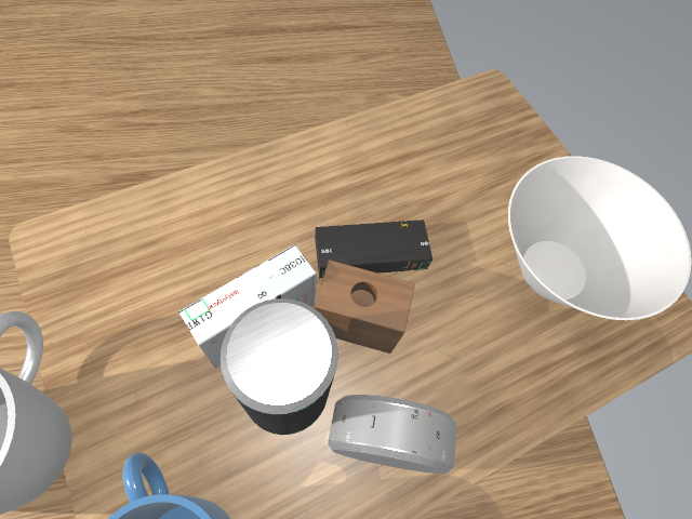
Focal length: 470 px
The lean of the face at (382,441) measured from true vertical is 74 deg.
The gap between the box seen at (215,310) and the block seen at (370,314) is 0.5 cm.
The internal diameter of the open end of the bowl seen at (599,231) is 14.3 cm.
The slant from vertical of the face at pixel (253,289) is 90 deg.
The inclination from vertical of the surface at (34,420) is 2 deg.
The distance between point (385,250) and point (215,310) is 15.6 cm.
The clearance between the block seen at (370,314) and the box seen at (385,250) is 1.1 cm.
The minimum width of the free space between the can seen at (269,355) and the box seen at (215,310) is 1.3 cm.
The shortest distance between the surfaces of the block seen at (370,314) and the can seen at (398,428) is 5.1 cm.
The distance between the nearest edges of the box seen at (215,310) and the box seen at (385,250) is 1.8 cm.
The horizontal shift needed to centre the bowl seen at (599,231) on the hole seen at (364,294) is 19.2 cm.
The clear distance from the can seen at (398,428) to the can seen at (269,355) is 0.6 cm.
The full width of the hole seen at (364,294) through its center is 2.0 cm.
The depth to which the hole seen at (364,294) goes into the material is 1.6 cm.
